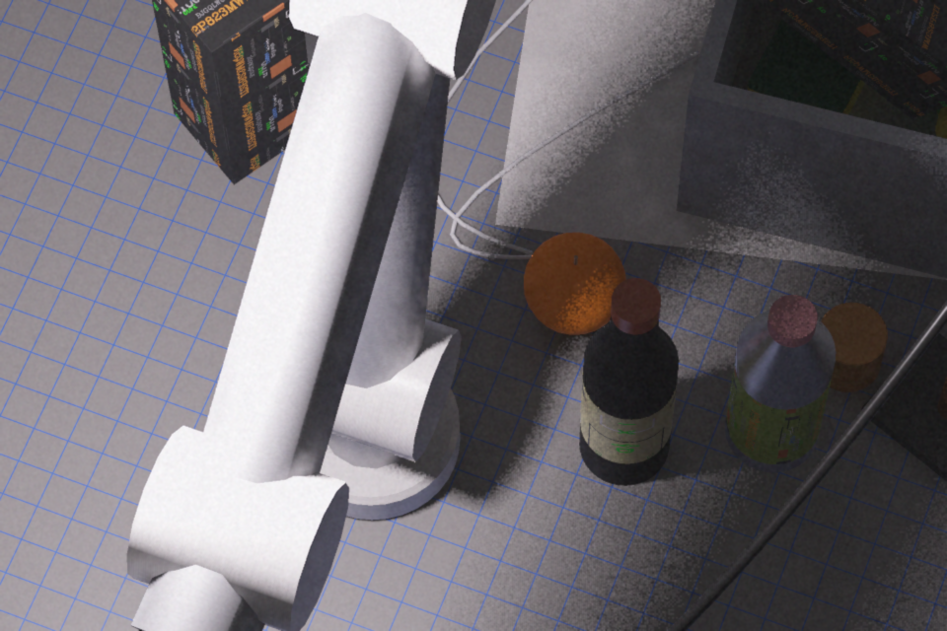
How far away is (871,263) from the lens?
229.0 centimetres

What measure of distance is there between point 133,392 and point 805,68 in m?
0.508

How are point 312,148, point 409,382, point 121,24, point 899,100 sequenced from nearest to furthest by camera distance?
point 312,148, point 409,382, point 899,100, point 121,24

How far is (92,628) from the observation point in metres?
2.189

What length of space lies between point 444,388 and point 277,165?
0.261 metres

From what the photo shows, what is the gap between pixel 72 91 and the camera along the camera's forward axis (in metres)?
2.351

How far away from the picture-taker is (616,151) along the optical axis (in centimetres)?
232.7

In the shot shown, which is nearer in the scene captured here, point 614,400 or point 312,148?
point 312,148

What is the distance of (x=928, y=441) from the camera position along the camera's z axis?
222.1 cm

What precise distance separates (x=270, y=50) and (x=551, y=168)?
23.5 centimetres

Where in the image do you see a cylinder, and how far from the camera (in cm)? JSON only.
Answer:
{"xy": [855, 345], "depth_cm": 221.5}

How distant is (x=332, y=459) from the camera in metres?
2.198

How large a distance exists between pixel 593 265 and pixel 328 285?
45.0 cm

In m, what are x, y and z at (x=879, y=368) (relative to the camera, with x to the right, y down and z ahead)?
(0.270, 0.035, 2.244)

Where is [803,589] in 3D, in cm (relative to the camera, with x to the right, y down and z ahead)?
(21.5, 17.8, 219.6)

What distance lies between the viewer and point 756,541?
2.001 meters

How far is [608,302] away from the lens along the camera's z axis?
2.229 m

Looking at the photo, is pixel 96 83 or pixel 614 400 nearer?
pixel 614 400
